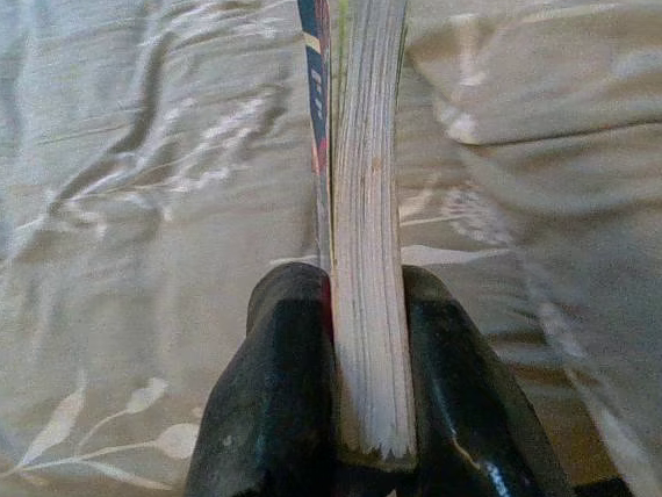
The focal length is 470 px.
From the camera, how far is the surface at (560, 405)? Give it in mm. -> Looks like 281 millimeters.
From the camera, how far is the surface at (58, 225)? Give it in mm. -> Looks like 390 millimeters.
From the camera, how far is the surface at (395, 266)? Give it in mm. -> Looks like 73 millimeters.
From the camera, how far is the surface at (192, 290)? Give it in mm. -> Looks like 343 millimeters.
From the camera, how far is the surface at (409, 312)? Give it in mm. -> Looks like 72 millimeters.
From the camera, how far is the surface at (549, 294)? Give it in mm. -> Looks like 265 millimeters.
